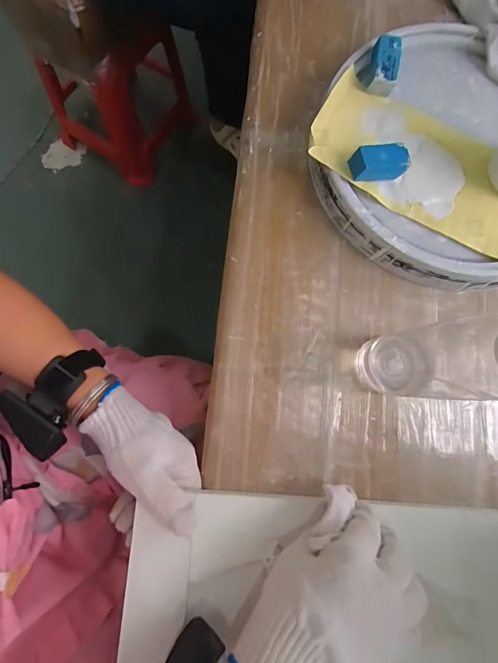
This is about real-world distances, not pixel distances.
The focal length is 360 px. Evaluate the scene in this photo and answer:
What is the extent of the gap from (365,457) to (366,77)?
393 millimetres

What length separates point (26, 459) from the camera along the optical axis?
0.380 meters

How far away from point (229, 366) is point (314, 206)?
0.192m

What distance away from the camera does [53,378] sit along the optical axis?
0.321 meters

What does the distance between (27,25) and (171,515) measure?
3.254 ft

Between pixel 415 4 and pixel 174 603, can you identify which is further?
pixel 415 4

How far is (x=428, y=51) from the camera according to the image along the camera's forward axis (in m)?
0.383

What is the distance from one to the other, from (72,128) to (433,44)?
3.558 feet

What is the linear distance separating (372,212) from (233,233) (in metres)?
0.142

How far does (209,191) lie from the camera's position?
1265mm

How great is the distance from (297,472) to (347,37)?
502 mm

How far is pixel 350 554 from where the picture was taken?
10.56 inches

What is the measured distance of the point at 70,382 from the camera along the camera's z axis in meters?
0.323

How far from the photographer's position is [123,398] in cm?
33.2

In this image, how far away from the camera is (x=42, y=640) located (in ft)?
1.183

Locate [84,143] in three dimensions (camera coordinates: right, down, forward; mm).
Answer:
(-550, -632, 1110)

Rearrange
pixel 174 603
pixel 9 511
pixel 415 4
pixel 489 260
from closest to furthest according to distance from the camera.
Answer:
pixel 9 511, pixel 174 603, pixel 489 260, pixel 415 4

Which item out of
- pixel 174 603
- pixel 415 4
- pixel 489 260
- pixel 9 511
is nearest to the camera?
pixel 9 511

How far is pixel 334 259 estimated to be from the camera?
372 millimetres

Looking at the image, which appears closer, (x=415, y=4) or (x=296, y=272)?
(x=296, y=272)

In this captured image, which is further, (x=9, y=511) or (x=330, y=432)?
(x=330, y=432)

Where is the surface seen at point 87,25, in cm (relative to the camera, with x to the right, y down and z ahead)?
(-31.8, -60.4, 63.0)

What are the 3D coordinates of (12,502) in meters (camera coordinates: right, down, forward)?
(-0.182, 0.128, 0.282)
